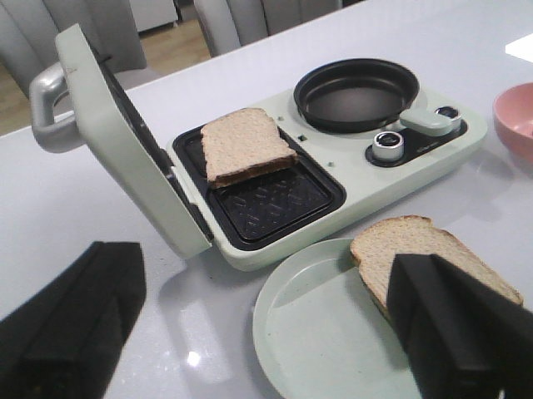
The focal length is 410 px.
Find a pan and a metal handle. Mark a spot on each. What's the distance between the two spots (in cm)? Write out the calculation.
Pan: pixel (358, 95), depth ≈ 58.2 cm
Metal handle: pixel (60, 136), depth ≈ 30.4 cm
Difference across the image ≈ 29.6 cm
Depth difference = 58.2 − 30.4 = 27.8 cm
Distance = √(difference across the image² + depth difference²) = √(29.6² + 27.8²) = 40.6 cm
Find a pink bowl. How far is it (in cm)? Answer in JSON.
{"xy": [513, 104], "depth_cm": 52.8}
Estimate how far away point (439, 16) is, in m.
0.861
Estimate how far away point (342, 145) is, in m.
0.498
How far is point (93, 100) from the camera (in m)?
0.288
